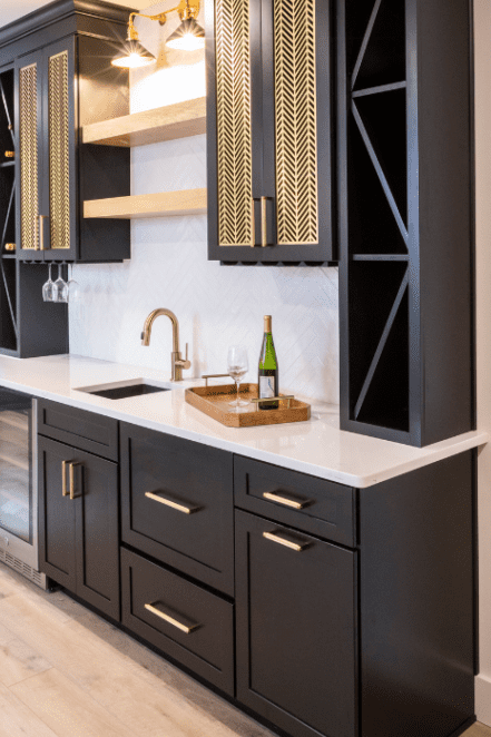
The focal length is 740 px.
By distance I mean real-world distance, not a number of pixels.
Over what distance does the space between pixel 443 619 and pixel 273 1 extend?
2.04 m

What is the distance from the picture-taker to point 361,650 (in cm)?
201

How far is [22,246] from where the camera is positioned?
12.5 feet

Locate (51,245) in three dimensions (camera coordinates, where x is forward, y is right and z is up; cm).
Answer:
(360, -97, 62)

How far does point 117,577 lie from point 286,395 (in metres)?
0.93

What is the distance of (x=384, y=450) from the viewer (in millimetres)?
2168

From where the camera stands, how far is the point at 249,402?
8.76ft

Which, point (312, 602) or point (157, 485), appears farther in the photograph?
point (157, 485)

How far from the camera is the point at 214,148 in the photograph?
8.74ft

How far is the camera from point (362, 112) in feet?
7.50

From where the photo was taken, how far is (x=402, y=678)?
2.17m

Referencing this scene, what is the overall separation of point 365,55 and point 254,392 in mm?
1289

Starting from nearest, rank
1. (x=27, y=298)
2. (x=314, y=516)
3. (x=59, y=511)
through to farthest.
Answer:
(x=314, y=516), (x=59, y=511), (x=27, y=298)

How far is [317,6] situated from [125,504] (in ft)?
6.03

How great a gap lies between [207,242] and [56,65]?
134 cm

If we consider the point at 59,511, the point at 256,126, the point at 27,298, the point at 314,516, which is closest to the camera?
the point at 314,516

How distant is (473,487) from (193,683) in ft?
3.80

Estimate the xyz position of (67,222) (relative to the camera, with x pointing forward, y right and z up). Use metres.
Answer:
(3.49, -0.87, 0.71)

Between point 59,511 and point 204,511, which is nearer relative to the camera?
point 204,511

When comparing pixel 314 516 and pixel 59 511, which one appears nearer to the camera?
pixel 314 516

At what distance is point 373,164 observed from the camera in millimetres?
2279

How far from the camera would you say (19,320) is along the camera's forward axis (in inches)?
156

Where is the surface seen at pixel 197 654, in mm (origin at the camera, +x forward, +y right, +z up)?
(2505, -160, -927)
